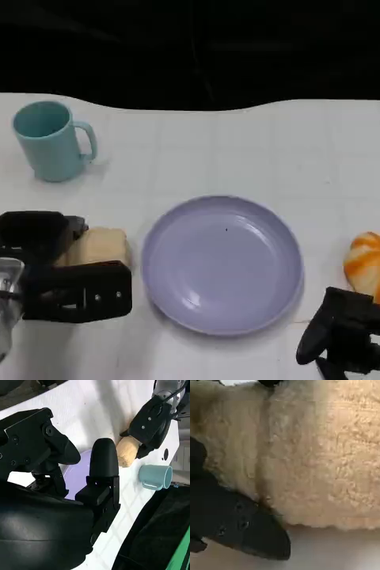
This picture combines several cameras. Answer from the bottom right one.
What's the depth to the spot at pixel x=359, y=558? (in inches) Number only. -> 5.4
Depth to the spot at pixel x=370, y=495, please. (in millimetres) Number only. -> 117
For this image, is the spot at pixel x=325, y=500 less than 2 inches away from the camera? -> No
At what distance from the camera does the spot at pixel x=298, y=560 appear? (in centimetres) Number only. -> 14.3
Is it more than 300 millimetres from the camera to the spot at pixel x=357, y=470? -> No
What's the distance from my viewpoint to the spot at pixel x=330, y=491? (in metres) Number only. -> 0.119
